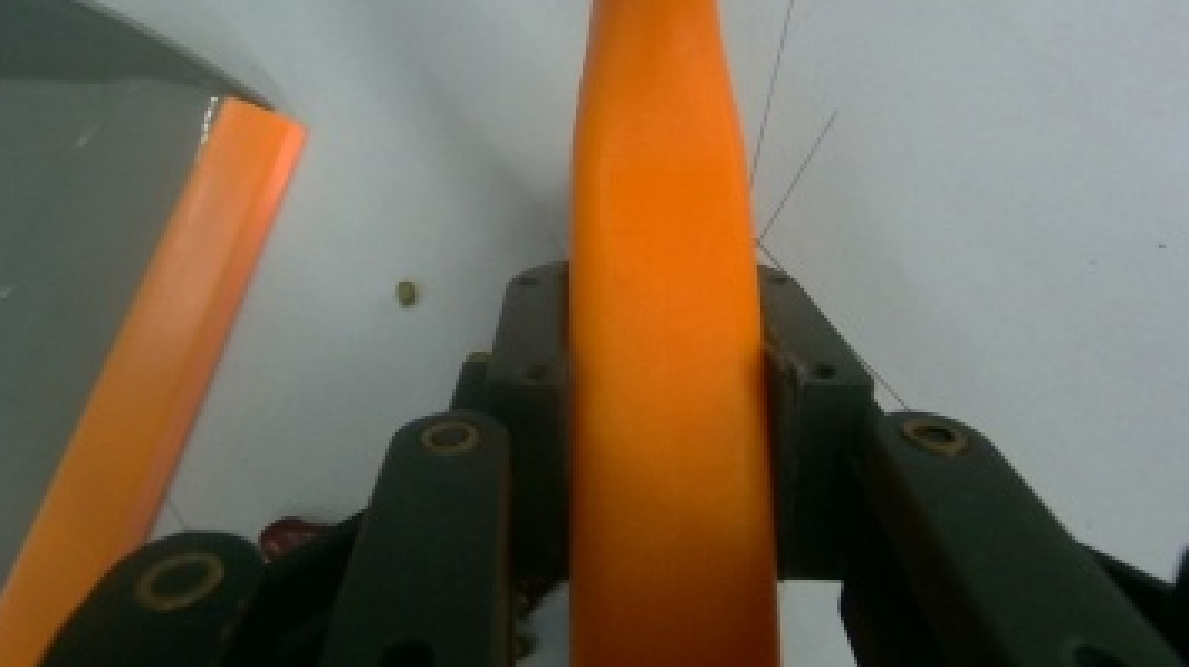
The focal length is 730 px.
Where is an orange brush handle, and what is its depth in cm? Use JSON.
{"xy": [674, 521], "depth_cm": 7.6}
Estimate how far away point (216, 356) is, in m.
0.14
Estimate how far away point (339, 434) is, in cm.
14.2
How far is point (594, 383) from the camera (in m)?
0.08
